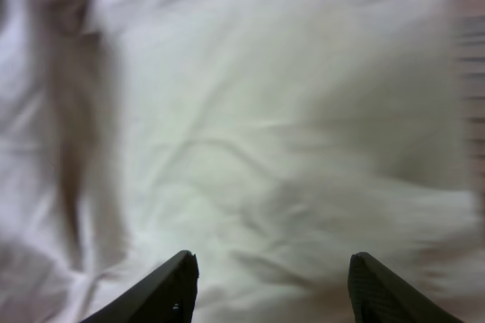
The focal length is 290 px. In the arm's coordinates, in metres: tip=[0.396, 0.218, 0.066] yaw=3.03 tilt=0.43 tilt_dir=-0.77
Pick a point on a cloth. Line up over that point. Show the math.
Cloth: pixel (230, 129)
Going straight down, the gripper lands at: (317, 201)
Gap right in the picture ≈ -0.055 m
Gap up in the picture ≈ 0.039 m
Picture right, in the arm's axes = (cos(yaw), sin(yaw)) = (cos(3.03), sin(3.03)) = (-0.994, 0.111)
Picture up, in the arm's axes = (-sin(yaw), cos(yaw)) = (-0.111, -0.994)
Move = gap right × picture right + gap up × picture up = -0.055 × (-0.994, 0.111) + 0.039 × (-0.111, -0.994) = (0.050, -0.045) m
New position = tip + move = (0.396, 0.218) + (0.050, -0.045) = (0.446, 0.173) m
Length of the move = √(0.050² + (-0.045)²) = 0.067 m
Lined up before moving (within 0.02 m)? 0.067 ≥ 0.02, so no
